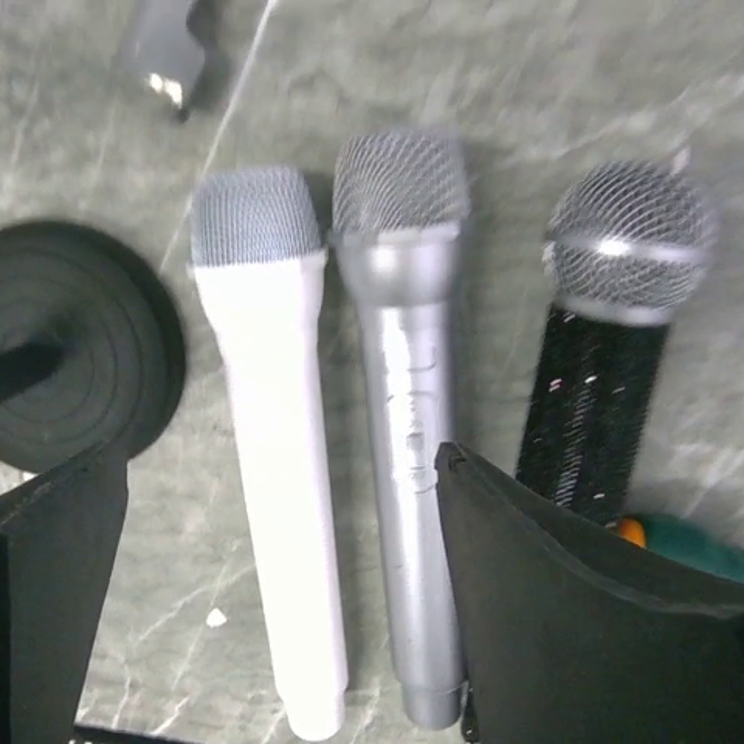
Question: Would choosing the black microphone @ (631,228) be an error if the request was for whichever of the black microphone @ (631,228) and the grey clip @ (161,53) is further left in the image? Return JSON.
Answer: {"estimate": "yes"}

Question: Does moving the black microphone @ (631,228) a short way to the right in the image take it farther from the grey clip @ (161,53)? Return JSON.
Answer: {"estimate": "yes"}

